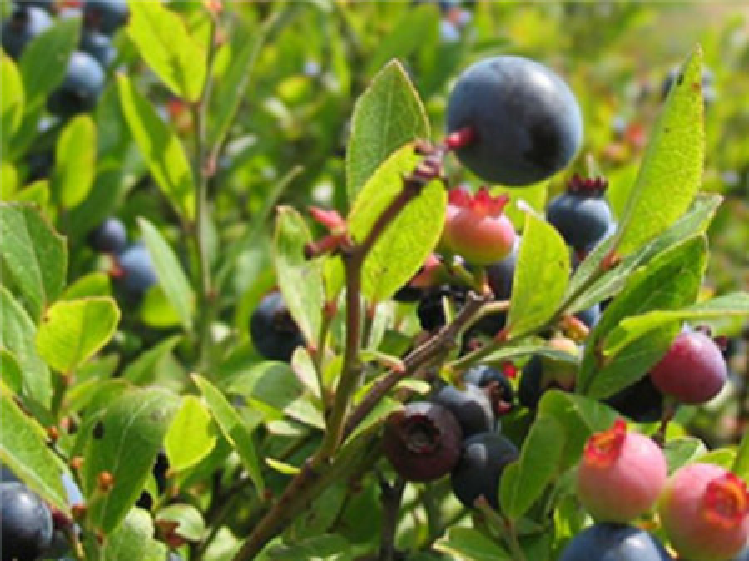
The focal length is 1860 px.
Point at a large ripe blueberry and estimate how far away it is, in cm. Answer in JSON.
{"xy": [515, 120], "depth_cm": 18.2}
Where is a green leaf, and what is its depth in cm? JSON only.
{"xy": [668, 162], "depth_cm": 16.5}
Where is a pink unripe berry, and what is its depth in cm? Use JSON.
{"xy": [620, 475], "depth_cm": 15.6}
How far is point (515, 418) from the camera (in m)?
0.195
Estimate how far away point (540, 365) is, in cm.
18.7
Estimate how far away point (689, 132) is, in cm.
16.3
